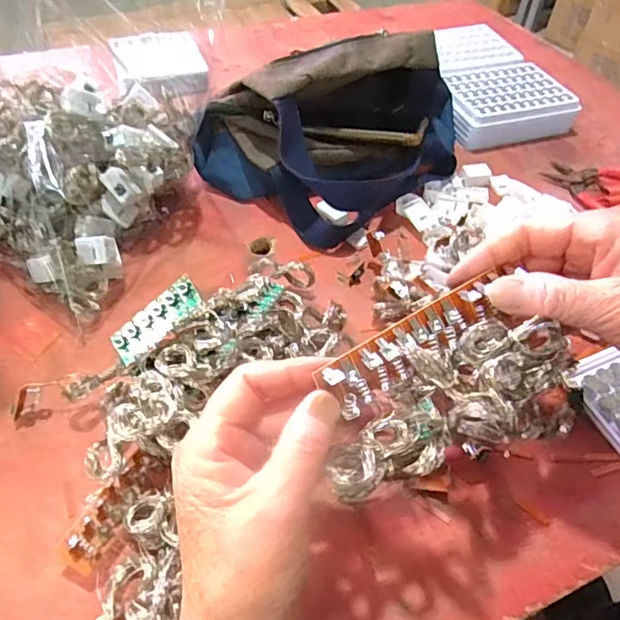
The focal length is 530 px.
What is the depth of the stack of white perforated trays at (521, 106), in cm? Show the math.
Endpoints: (453, 122), (579, 98)
Real span ≈ 13.2 cm
Span in the image = sqrt((579 - 453)^2 + (122 - 98)^2) = 128 px
Depth = focal length * real span / span in the image = 530 * 13.2 / 128 = 54.7 cm
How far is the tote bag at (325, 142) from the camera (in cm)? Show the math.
Endpoints: (191, 142), (455, 140)
Real span ≈ 23.1 cm
Span in the image = sqrt((455 - 191)^2 + (142 - 140)^2) = 264 px
Depth = focal length * real span / span in the image = 530 * 23.1 / 264 = 46.4 cm
